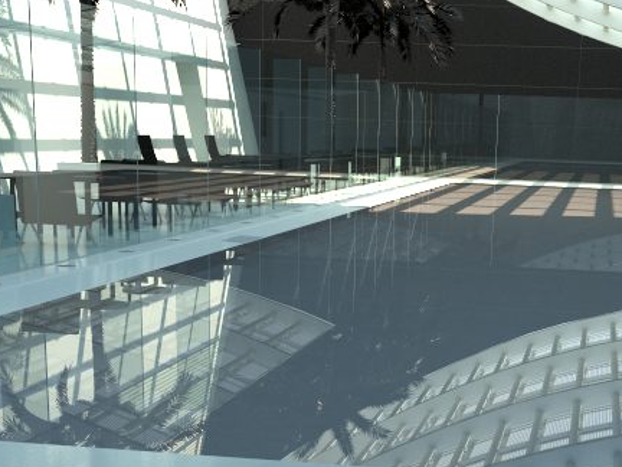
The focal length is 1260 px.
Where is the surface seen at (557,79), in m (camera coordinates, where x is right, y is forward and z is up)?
(8.08, 42.26, 4.94)

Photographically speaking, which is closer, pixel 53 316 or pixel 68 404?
pixel 68 404

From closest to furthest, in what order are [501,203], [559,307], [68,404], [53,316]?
[68,404] → [53,316] → [559,307] → [501,203]

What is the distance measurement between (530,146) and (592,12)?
665cm

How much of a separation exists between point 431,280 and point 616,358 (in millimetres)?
4646

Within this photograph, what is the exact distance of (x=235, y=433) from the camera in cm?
638

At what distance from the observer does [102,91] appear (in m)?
14.9

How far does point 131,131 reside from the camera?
15.8 metres

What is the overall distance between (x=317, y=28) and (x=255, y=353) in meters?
33.2

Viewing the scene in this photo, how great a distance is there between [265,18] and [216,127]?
25.7 m

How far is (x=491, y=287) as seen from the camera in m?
12.9

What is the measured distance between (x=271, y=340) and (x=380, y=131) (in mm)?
23907

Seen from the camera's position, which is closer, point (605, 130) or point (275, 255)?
point (275, 255)

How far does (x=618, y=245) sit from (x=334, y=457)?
43.3ft

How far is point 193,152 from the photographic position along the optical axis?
18.1 metres

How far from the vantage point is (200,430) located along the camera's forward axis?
6433 millimetres

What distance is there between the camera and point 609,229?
21486 millimetres

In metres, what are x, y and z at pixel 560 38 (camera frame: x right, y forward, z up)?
(8.12, 42.15, 6.22)

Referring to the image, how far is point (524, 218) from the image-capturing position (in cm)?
2385

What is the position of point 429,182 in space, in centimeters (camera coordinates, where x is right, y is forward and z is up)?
(361, 3890, 152)

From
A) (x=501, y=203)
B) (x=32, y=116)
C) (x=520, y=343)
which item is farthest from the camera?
(x=501, y=203)

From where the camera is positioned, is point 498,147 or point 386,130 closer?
point 386,130

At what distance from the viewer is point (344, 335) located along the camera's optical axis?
960 centimetres
